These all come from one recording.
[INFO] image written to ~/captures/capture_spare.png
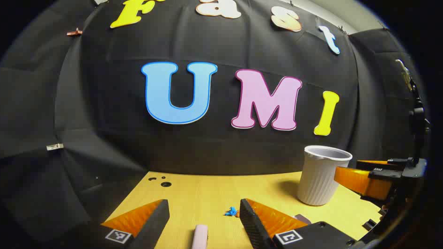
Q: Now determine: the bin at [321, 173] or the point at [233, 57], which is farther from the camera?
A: My answer is the point at [233, 57].
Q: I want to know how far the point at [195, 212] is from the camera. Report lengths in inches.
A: Depth: 16.9 inches.
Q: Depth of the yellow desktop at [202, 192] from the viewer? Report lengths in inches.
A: Around 22.6 inches.
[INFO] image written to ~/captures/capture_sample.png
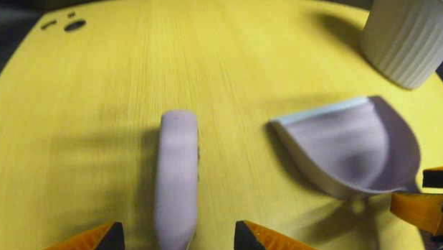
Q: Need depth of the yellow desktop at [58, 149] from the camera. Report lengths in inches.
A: Around 9.0 inches.
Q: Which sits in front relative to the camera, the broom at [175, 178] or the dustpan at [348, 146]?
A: The broom is closer.
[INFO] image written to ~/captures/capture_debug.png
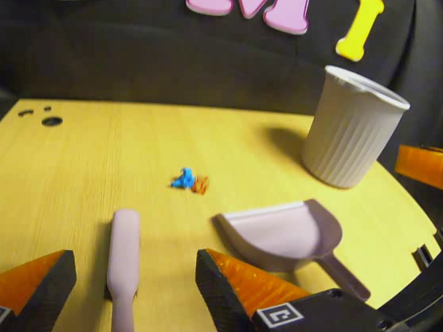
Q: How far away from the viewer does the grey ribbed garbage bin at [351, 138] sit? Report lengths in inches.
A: 17.9 inches, roughly.
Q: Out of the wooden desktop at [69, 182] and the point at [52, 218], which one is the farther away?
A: The wooden desktop at [69, 182] is farther.
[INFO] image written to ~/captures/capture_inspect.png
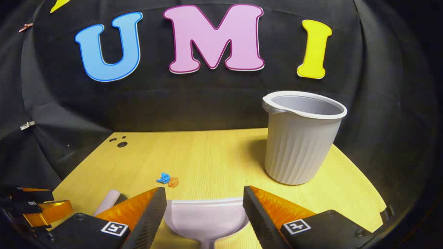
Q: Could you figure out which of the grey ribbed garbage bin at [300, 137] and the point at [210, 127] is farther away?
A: The point at [210, 127], by depth.
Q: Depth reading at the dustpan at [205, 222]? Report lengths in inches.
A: Somewhere near 11.5 inches.
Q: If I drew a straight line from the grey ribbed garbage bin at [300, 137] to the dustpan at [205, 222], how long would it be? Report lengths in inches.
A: They're about 11.8 inches apart.
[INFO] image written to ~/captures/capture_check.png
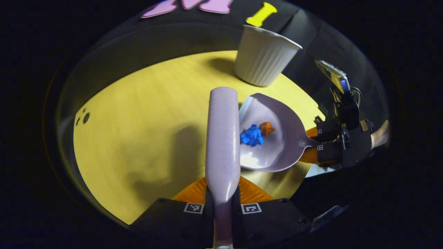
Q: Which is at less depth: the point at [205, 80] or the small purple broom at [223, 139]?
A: The small purple broom at [223, 139] is the nearer one.
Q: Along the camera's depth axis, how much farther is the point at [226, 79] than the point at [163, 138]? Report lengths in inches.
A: That's about 3.9 inches.
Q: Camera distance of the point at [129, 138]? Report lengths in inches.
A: Its depth is about 6.3 inches.
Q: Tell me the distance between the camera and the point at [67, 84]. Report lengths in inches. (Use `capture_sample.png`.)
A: Depth: 11.4 inches.
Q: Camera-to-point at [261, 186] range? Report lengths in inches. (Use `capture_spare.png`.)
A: Its depth is about 24.6 inches.
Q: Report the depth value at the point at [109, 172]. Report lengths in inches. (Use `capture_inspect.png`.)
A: 16.9 inches, roughly.
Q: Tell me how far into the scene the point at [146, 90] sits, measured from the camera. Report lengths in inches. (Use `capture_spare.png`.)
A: 22.6 inches or so.
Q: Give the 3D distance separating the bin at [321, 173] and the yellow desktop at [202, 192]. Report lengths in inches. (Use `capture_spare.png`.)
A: That's roughly 18.8 inches.
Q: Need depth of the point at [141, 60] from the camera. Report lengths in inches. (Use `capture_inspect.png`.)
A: The camera is 20.2 inches from the point at [141, 60].
